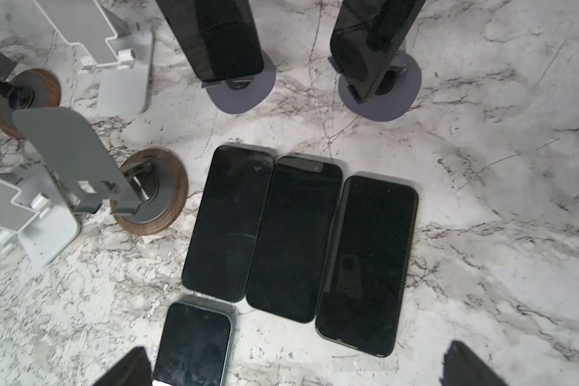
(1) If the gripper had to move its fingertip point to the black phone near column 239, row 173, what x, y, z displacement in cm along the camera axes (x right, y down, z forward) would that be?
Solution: (-4.9, -6.7, 23.2)
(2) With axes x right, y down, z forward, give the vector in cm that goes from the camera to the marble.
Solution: (25.7, -4.1, 28.5)
